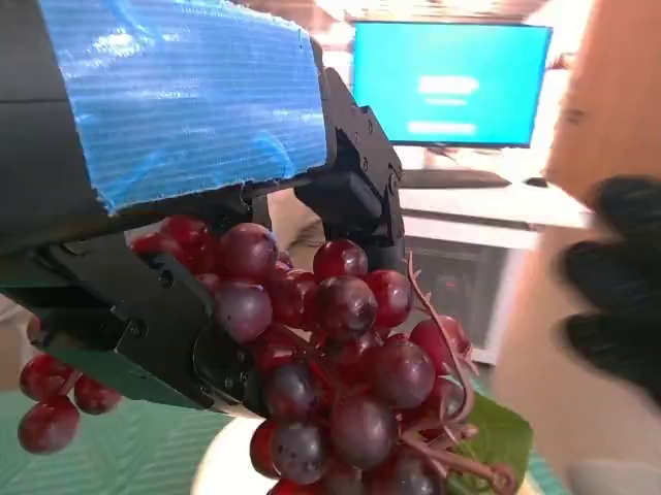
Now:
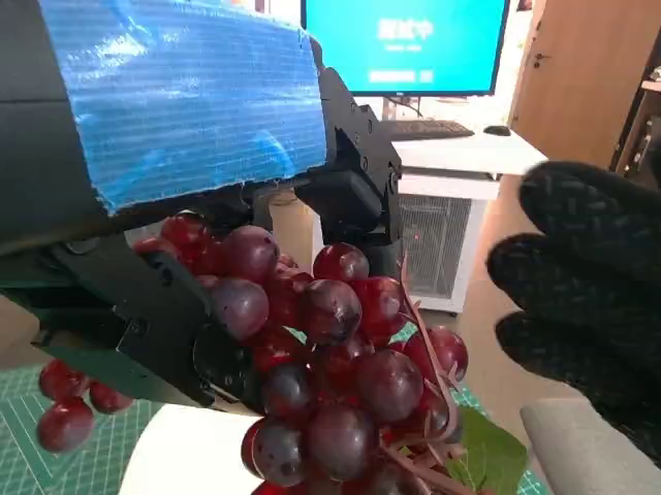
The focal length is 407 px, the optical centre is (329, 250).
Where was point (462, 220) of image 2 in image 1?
[496, 268]
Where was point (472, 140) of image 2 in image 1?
[509, 190]
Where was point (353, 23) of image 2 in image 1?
[397, 77]
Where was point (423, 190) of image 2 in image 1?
[457, 236]
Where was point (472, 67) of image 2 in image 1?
[510, 120]
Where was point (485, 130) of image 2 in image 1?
[524, 181]
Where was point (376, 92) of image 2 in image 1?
[415, 142]
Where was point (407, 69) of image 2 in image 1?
[447, 122]
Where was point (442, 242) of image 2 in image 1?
[476, 290]
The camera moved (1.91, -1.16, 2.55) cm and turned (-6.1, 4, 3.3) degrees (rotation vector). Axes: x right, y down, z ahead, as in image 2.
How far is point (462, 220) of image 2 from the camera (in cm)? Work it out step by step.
Match in image 1: (496, 268)
Lens distortion: small
With the camera's turn undone = (496, 268) rotated by (6.1, -4, -3.3) degrees = (463, 216)
Disparity in y = 216 − 220 = -4 px, too small to triangulate
Estimated depth ≈ 167.0 cm
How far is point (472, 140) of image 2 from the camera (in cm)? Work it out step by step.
Match in image 1: (509, 190)
Lens distortion: small
With the camera's turn undone = (509, 190) rotated by (6.1, -4, -3.3) degrees = (475, 138)
Disparity in x = 475 − 472 = 3 px, too small to triangulate
Estimated depth ≈ 137.4 cm
